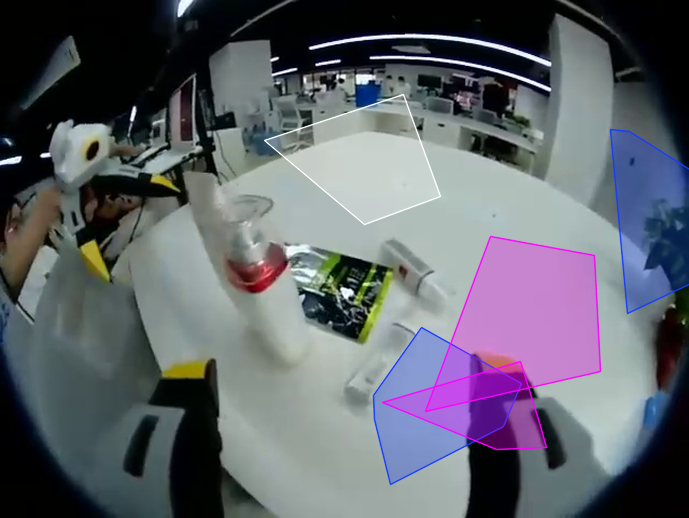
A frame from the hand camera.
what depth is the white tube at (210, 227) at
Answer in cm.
14.2 cm
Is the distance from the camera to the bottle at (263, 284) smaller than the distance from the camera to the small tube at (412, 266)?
Yep
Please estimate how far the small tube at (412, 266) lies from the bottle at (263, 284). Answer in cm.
19.3 cm
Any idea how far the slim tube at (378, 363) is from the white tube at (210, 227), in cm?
17.5 cm
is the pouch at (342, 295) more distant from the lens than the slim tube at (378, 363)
Yep
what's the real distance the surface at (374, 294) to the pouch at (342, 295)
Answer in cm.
4.0 cm
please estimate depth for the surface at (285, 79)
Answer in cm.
418.1 cm
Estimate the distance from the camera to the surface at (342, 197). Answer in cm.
47.4 cm
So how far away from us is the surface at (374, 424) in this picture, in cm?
16.2 cm
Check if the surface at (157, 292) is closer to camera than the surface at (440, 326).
Nope
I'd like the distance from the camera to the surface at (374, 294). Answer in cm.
27.6 cm
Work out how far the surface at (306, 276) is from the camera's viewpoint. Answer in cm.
30.1 cm
